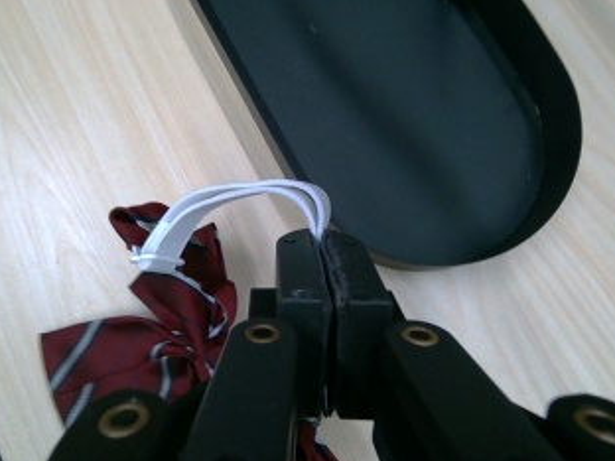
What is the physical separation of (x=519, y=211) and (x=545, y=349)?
76mm

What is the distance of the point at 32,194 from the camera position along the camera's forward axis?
227 millimetres

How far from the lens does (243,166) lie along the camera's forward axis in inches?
9.51

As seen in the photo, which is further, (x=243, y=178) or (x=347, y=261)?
(x=243, y=178)

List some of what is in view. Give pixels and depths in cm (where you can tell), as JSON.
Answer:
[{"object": "oval black tray", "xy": [546, 182], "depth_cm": 24.8}, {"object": "dark red striped bow tie", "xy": [150, 322]}]

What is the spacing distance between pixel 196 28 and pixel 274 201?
4.67 inches

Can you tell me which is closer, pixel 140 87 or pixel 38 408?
pixel 38 408

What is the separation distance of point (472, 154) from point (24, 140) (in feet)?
0.844

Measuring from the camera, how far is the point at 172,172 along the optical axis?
0.237 metres

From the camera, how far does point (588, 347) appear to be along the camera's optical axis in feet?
0.791

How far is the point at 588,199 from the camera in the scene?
0.257 m

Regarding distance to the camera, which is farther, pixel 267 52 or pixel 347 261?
pixel 267 52

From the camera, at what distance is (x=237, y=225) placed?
0.235 metres

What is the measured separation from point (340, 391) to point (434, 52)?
0.239 m

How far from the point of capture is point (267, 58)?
254mm

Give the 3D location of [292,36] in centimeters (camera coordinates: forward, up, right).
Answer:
(25.7, 11.7, -0.9)

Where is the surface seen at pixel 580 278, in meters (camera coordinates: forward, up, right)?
(0.248, -0.027, 0.150)

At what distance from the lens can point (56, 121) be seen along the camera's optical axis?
0.774 ft
